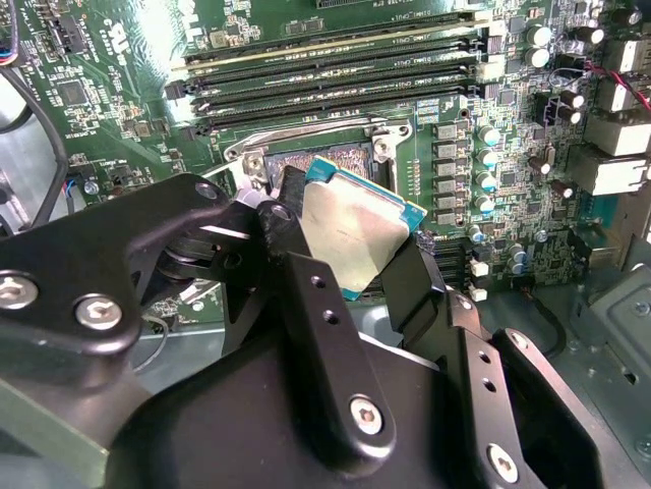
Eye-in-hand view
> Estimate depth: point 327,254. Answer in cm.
From the viewpoint of this photo, point 327,254 is 15.2 centimeters away.
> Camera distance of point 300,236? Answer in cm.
Point 300,236 has a depth from the camera of 11.0 centimeters.
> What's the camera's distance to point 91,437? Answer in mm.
In this image, the depth of point 91,437 is roughly 54 millimeters.
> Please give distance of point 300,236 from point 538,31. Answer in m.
The 3D distance between point 300,236 and point 538,31 comes to 0.161 meters.
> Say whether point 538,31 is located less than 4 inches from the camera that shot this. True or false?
False
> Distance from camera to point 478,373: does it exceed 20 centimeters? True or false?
False
